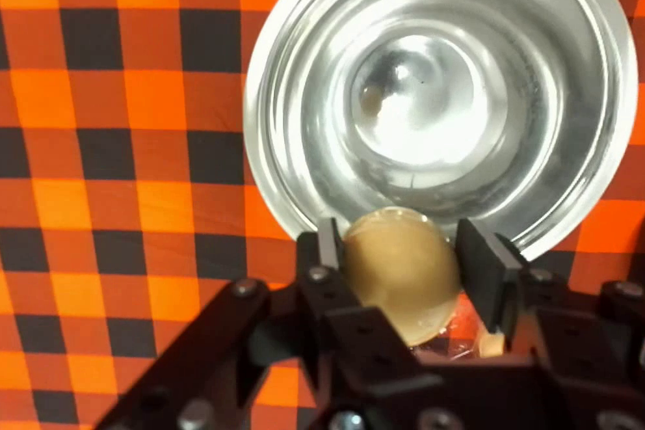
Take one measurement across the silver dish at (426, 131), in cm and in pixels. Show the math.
Actual span ≈ 20.5 cm
Edge pixels: (243, 111), (636, 111)
Apparent span = 636 - 243 = 393 px
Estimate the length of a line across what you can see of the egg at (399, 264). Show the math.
Actual span ≈ 4.5 cm
Edge pixels: (354, 222), (455, 316)
Apparent span = √((455 - 354)² + (316 - 222)²) = 138 px
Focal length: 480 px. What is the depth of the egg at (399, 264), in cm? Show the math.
Distance from the camera = focal length · actual span / apparent span = 480 · 4.5 / 138 = 15.7 cm
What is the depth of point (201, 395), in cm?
8.6
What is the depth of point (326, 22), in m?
0.260
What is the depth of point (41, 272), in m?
0.391
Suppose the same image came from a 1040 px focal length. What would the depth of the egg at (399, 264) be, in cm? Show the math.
Distance from the camera = focal length · actual span / apparent span = 1040 · 4.5 / 138 = 33.9 cm
